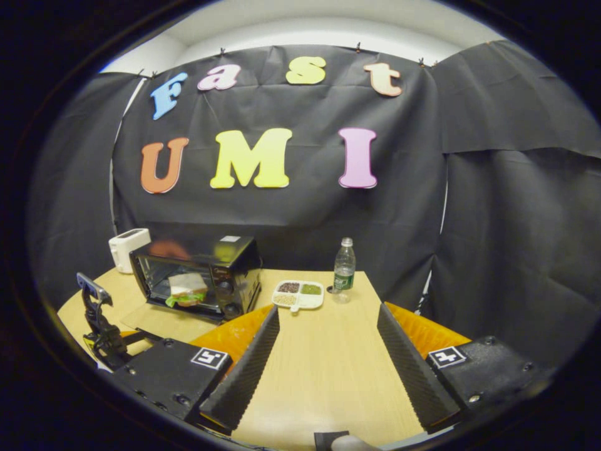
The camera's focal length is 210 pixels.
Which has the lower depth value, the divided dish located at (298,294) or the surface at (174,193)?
divided dish located at (298,294)
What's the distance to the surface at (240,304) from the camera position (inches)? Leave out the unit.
17.3
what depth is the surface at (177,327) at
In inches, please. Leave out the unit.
15.7
